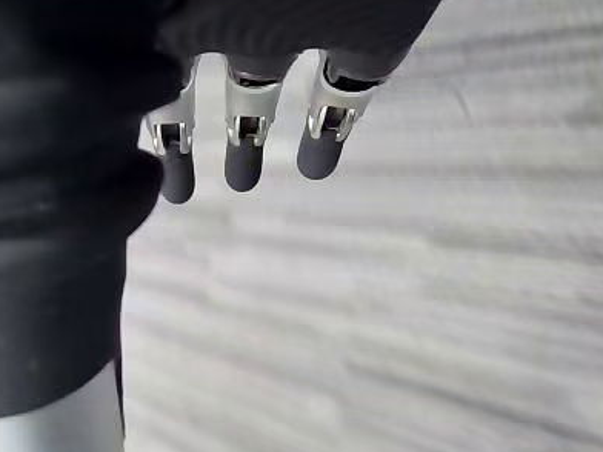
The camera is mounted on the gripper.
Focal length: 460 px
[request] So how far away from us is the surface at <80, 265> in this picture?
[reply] Approx. 54 mm.
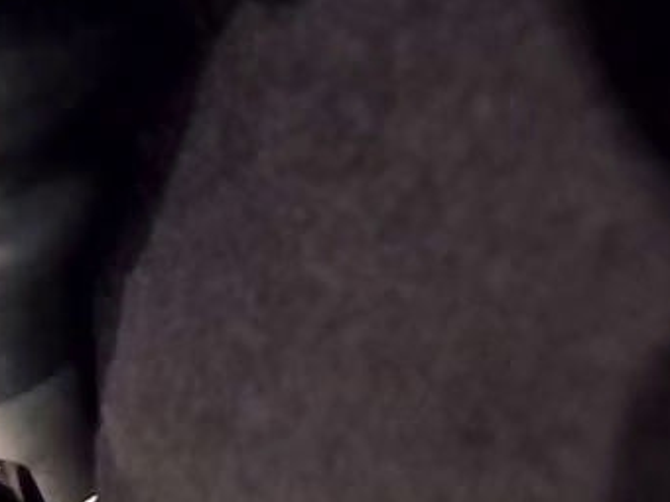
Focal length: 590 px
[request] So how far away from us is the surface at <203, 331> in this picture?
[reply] Approx. 62 mm.
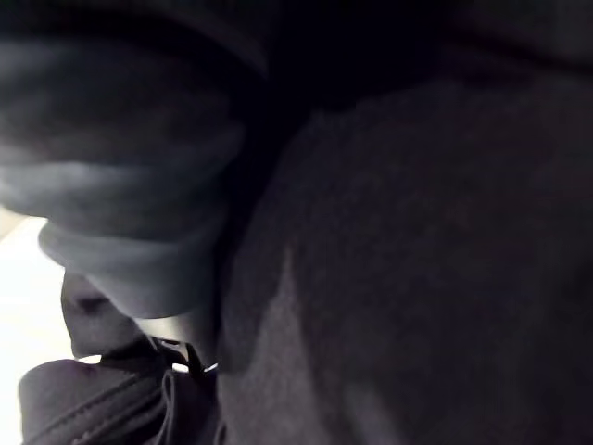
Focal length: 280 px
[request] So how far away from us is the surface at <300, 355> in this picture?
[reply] Approx. 56 mm.
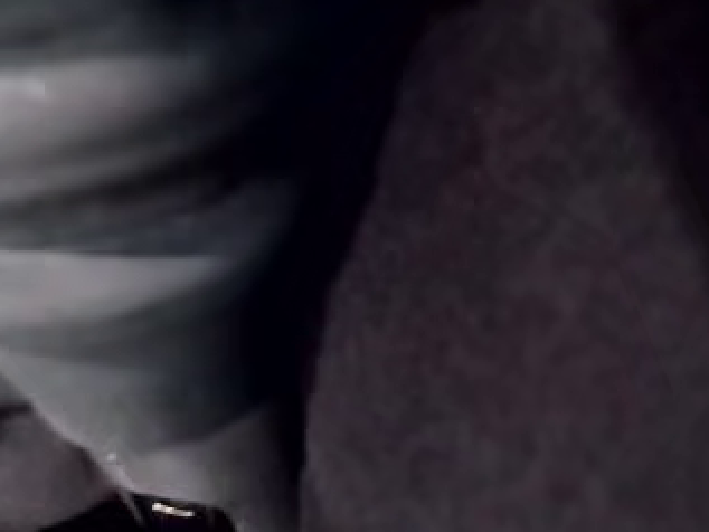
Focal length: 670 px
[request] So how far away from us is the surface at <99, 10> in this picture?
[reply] Approx. 57 mm.
